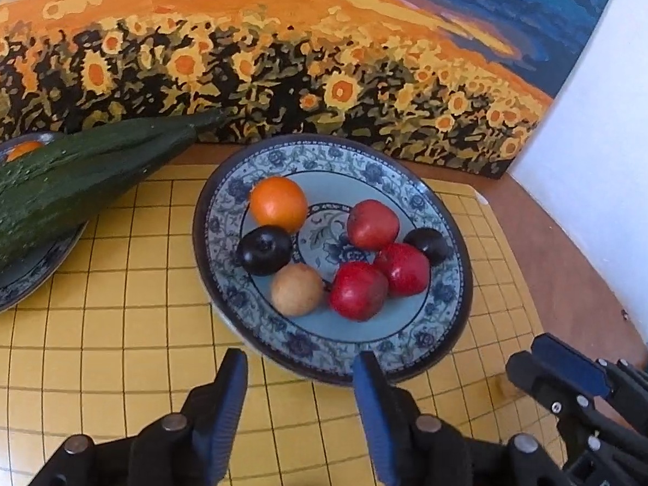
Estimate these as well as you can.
Is the blue-patterned plate seen at 443,337 or the brown fruit seen at 297,289 longer in real life?
blue-patterned plate
Imagine someone sliding the blue-patterned plate seen at 443,337 over to the long bumpy green gourd. Right or left, in the image?
left
Keeping the brown fruit seen at 297,289 where it is, which way must the long bumpy green gourd be moved to reach it, right or left?
right
is the long bumpy green gourd down or up from the brown fruit seen at 297,289 in the frame
up
